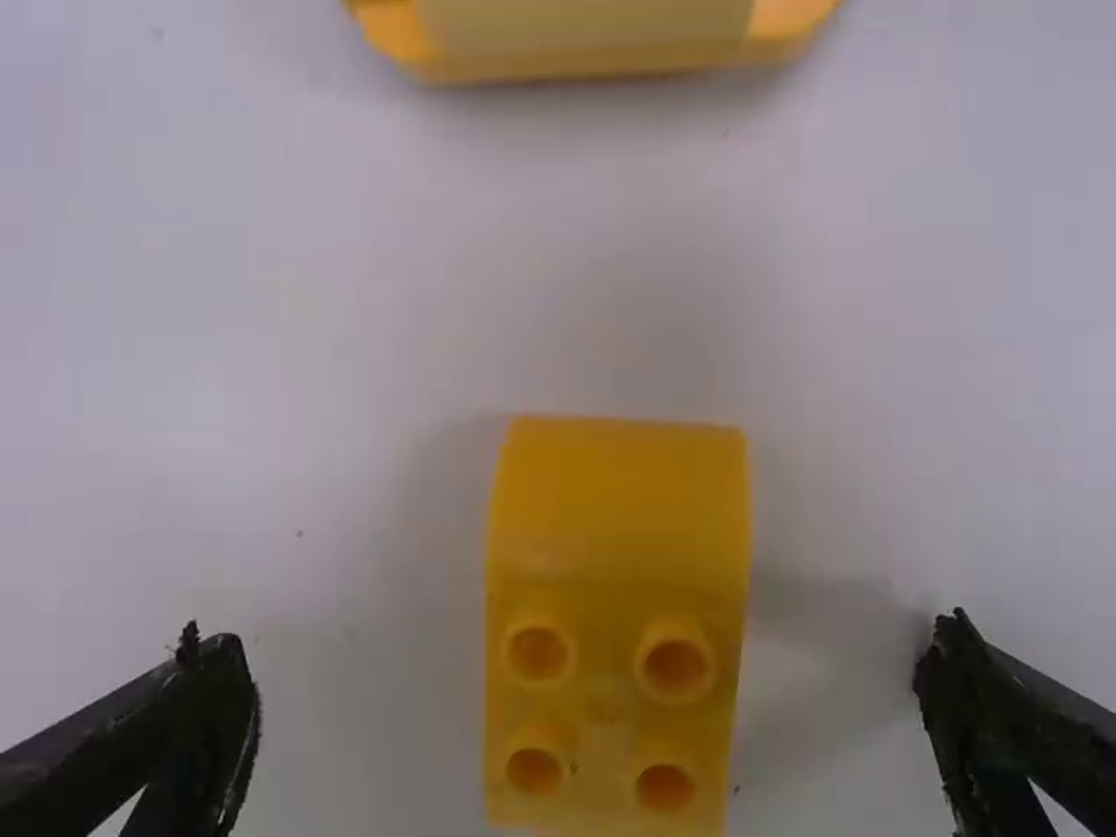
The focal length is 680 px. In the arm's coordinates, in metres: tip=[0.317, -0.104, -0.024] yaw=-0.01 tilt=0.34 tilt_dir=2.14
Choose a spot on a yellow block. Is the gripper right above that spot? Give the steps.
Yellow block: pixel (619, 609)
Going straight down, the gripper lands at: (576, 672)
Error right in the picture ≈ 0.008 m
Error up in the picture ≈ 0.015 m
Picture right, in the arm's axes = (cos(yaw), sin(yaw)) = (cos(-0.01), sin(-0.01)) = (1.000, -0.010)
Picture up, in the arm's axes = (-sin(yaw), cos(yaw)) = (0.010, 1.000)
Move = error right × picture right + error up × picture up = 0.008 × (1.000, -0.010) + 0.015 × (0.010, 1.000) = (0.008, 0.015) m
Goal = tip + move = (0.317, -0.104) + (0.008, 0.015) = (0.325, -0.089) m
Length of the move = √(0.008² + 0.015²) = 0.017 m
Lined up (within 0.02 m)? 0.017 < 0.02, so yes
